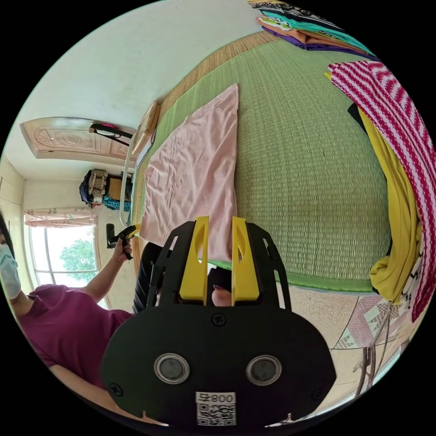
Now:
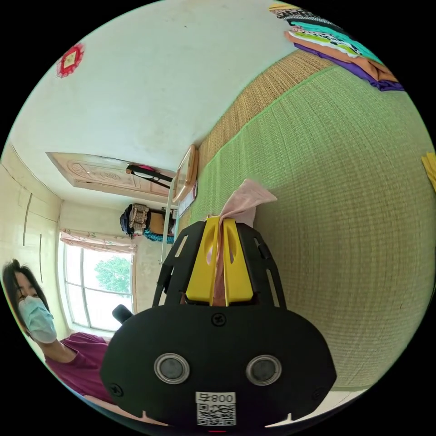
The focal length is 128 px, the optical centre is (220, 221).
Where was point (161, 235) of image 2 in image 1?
[119, 201]
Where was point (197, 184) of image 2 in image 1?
[155, 131]
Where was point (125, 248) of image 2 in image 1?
[85, 220]
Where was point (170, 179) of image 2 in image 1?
[130, 136]
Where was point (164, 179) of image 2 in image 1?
[125, 136]
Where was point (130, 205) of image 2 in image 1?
[89, 171]
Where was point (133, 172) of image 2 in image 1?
[95, 131]
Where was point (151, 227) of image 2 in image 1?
[110, 193]
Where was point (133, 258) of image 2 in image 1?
[95, 231]
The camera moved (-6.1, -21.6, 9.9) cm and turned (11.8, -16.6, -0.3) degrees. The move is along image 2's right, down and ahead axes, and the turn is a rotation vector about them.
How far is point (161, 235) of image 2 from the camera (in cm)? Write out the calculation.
Same point in image 1: (119, 201)
Lens distortion: too large to triangulate
Estimated depth: about 252.2 cm
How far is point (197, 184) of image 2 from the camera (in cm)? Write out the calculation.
Same point in image 1: (155, 131)
Lens distortion: too large to triangulate
Estimated depth: about 81.5 cm
